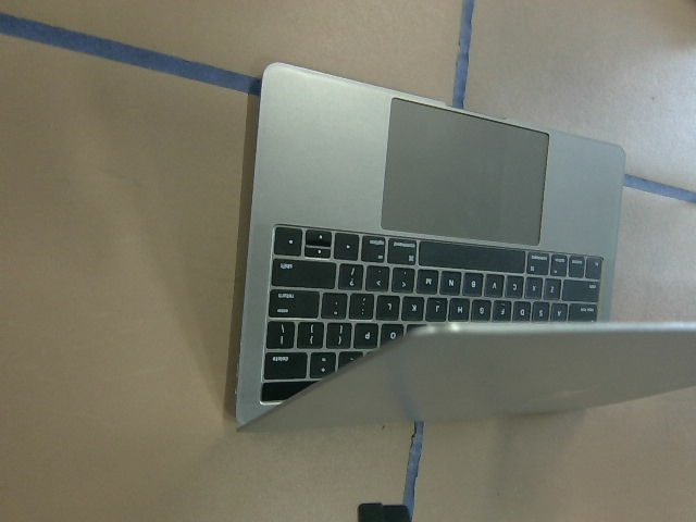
Please report the distance between the lens and the surface at (433, 293). (in mm) Roughly is fine. Say it as you would aloud.
Answer:
Three hundred forty-six millimetres.
Please report the distance between the lens and the surface at (40, 64). (in mm) Roughly is fine. Say it as you would aloud.
Answer:
Two hundred fifty-two millimetres.
Please report the distance between the lens and the surface at (24, 191). (in mm) Roughly is fine. Say it as you would aloud.
Answer:
Two hundred fifty-three millimetres.
Please report the distance between the lens and the surface at (134, 364). (in mm) Roughly is fine. Say it as you would aloud.
Answer:
Two hundred seventy-eight millimetres.
